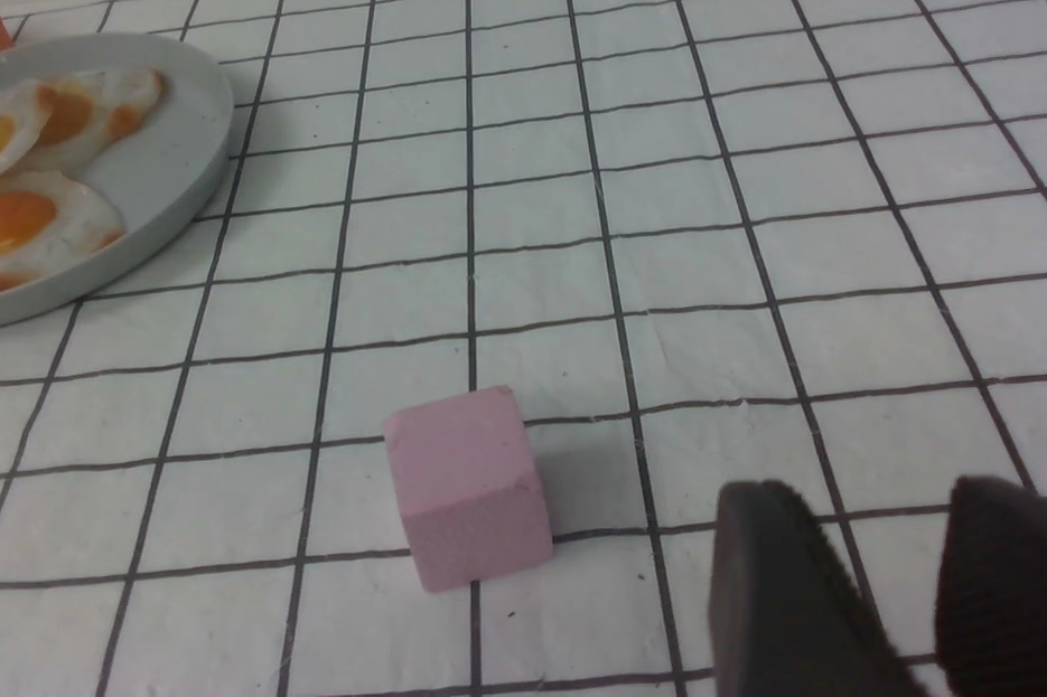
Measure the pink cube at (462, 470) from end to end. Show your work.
Actual size ≈ 4.7 cm
Opposite edges: (445, 400), (490, 577)
Size in the image = sqrt((490 - 445)^2 + (577 - 400)^2) = 183 px
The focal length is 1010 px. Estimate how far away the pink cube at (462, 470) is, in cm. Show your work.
Depth = focal length * actual size / size in the image = 1010 * 4.7 / 183 = 25.9 cm
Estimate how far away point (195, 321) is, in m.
0.354
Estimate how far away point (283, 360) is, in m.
0.334
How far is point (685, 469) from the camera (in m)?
0.280
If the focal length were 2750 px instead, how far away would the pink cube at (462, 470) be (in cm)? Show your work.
Depth = focal length * actual size / size in the image = 2750 * 4.7 / 183 = 70.6 cm
